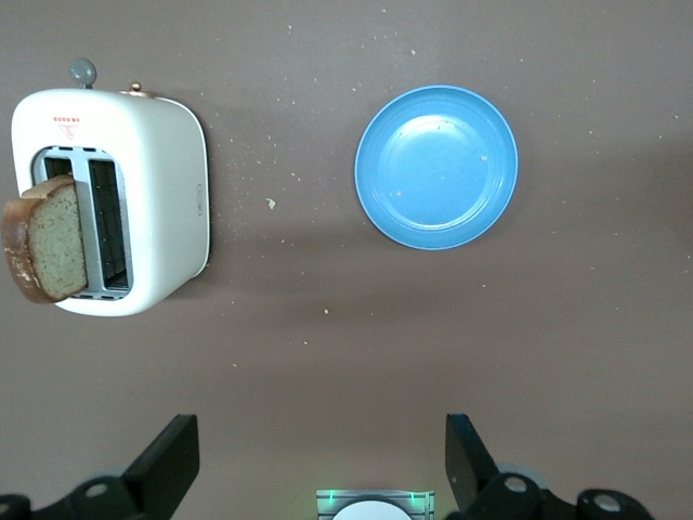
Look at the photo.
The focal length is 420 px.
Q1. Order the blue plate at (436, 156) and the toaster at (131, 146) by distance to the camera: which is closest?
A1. the toaster

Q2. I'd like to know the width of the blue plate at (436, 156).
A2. about 19.7 cm

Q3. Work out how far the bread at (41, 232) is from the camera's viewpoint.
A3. about 35.4 cm

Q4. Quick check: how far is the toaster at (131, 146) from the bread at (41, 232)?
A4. about 10.6 cm

